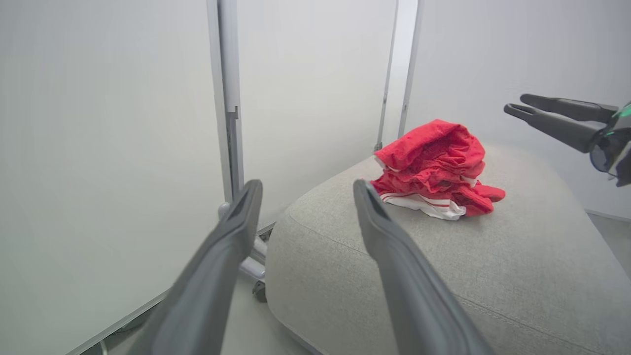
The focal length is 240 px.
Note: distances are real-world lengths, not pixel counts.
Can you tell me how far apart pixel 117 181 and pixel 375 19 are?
1213 mm

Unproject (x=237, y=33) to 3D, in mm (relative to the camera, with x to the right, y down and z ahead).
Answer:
(-195, -339, 588)

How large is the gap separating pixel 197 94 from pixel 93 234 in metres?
0.347

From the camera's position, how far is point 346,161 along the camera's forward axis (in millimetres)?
1269

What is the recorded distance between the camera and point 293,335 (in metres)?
0.482

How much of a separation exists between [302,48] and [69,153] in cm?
65.9

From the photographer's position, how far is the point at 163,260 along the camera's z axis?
0.565 meters

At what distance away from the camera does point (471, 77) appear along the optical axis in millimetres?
1103

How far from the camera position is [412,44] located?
1.265 meters

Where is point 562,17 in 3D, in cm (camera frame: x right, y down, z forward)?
(92.7, -57.5, 84.3)

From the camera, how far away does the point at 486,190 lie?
390 mm

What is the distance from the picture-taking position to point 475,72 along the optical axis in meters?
1.082

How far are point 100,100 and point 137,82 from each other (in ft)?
0.230

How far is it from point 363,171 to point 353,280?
0.318 meters

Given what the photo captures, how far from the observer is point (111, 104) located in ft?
1.368

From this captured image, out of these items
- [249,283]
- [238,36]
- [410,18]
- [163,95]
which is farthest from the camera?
[410,18]

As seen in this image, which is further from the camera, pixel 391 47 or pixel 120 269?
pixel 391 47

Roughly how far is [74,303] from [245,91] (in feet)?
1.917

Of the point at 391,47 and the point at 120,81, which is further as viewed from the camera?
the point at 391,47

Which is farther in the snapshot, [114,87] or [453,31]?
[453,31]

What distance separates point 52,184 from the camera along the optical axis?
373 millimetres

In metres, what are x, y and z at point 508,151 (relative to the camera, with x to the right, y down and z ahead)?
(0.699, -0.070, 0.856)

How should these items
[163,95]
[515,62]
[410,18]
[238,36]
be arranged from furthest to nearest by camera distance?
[410,18]
[515,62]
[238,36]
[163,95]
